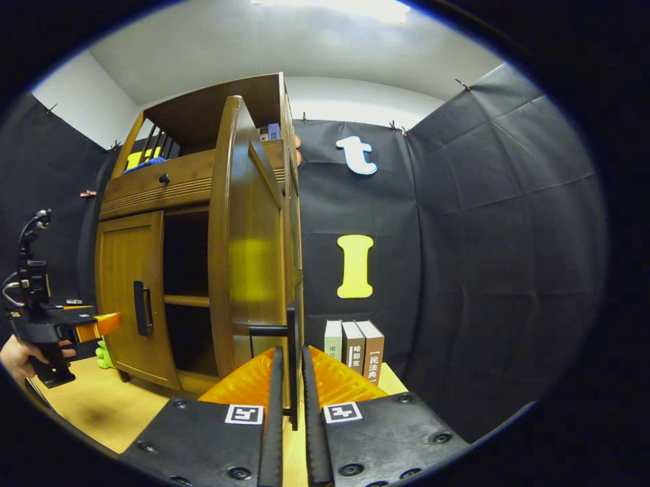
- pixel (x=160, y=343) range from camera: 35 cm
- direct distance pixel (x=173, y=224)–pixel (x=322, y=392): 60 cm
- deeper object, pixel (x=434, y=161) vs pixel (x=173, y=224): Pixel (x=434, y=161)
